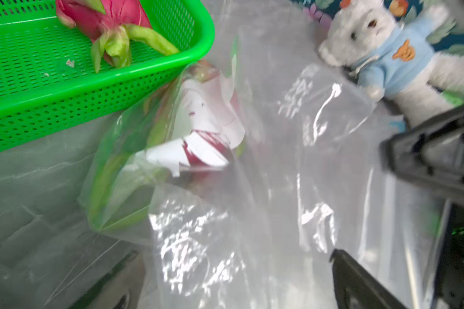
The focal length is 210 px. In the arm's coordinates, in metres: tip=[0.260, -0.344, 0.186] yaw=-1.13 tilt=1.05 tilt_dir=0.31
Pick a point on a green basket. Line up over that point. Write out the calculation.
Green basket: pixel (22, 96)
Spot straight below the gripper: (208, 275)
Gap right in the image ≈ -0.183 m
Gap up in the image ≈ 0.124 m
Image right, in the arm's axes = (cos(yaw), sin(yaw)) = (cos(-1.13), sin(-1.13)) = (0.427, -0.904)
Image up, in the arm's axes = (-sin(yaw), cos(yaw)) = (0.904, 0.427)
Move = gap right × image right + gap up × image up = -0.183 × (0.427, -0.904) + 0.124 × (0.904, 0.427) = (0.034, 0.218) m
Target = tip + move = (0.260, -0.344) + (0.034, 0.218) = (0.294, -0.126) m
Distance to move = √(0.034² + 0.218²) = 0.221 m
Already lined up (within 0.02 m)? 0.221 ≥ 0.02, so no
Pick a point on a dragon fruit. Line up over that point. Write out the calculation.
Dragon fruit: pixel (97, 2)
Spot straight below the gripper: (208, 275)
Gap right in the image ≈ -0.161 m
Gap up in the image ≈ 0.255 m
Image right, in the arm's axes = (cos(yaw), sin(yaw)) = (cos(-1.13), sin(-1.13)) = (0.427, -0.904)
Image up, in the arm's axes = (-sin(yaw), cos(yaw)) = (0.904, 0.427)
Move = gap right × image right + gap up × image up = -0.161 × (0.427, -0.904) + 0.255 × (0.904, 0.427) = (0.162, 0.254) m
Target = tip + move = (0.260, -0.344) + (0.162, 0.254) = (0.422, -0.090) m
Distance to move = √(0.162² + 0.254²) = 0.301 m
Already lined up (within 0.02 m)? 0.301 ≥ 0.02, so no
